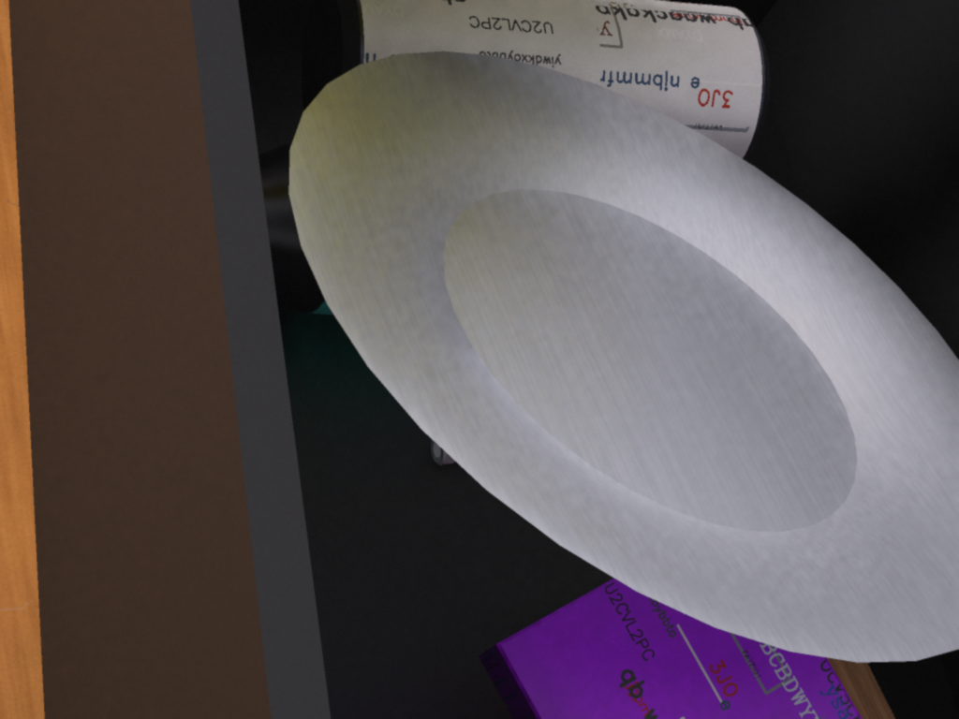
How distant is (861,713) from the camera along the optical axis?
1.610ft

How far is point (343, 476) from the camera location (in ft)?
1.758

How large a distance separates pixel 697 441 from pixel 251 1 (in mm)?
266

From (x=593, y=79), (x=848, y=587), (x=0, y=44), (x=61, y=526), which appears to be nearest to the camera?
(x=848, y=587)

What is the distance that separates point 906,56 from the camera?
0.627m

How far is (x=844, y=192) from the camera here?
0.655 meters

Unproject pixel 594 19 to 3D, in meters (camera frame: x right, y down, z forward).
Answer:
(0.033, -0.099, 0.531)

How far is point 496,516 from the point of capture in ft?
1.805

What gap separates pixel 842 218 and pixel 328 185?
28.8 centimetres

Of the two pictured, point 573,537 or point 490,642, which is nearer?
point 573,537

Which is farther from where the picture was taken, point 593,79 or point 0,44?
point 0,44

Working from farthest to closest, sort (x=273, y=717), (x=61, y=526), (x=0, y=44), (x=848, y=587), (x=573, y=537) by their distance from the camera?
(x=0, y=44) → (x=61, y=526) → (x=848, y=587) → (x=573, y=537) → (x=273, y=717)

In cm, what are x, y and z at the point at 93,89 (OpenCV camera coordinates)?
(-9.8, -6.8, 46.0)

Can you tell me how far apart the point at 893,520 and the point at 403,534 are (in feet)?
0.506

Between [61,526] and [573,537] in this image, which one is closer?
[573,537]

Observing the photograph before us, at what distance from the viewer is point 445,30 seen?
51.1 cm

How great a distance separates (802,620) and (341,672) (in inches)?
6.36

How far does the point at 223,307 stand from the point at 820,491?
0.170 meters

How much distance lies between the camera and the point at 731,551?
1.305 feet

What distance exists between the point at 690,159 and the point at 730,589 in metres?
0.177

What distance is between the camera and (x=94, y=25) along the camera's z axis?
18.26 inches

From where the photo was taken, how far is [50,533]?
474 millimetres

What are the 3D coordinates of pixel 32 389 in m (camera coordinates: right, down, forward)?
(-0.125, 0.008, 0.507)
